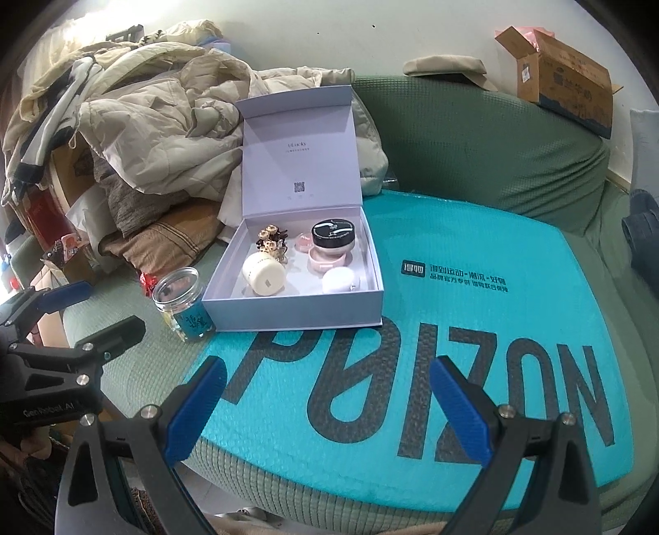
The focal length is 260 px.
Filling the blank in 'the black printed lid is to the ___ of the jar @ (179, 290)', which word makes it true, right or left?
1: left
2: right
2
To pan the camera from the jar toward the black printed lid, which way should it not turn, left or right?
1: right
2: left
2
